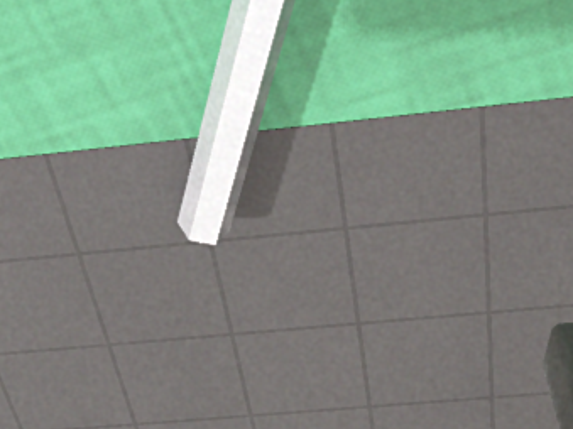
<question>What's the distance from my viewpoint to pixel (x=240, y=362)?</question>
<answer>23.6 cm</answer>
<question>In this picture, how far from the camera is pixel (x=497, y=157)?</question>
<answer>20.3 cm</answer>
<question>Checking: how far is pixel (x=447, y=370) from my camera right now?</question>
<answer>23.8 cm</answer>
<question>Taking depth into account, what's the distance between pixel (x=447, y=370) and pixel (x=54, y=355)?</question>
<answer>7.7 cm</answer>
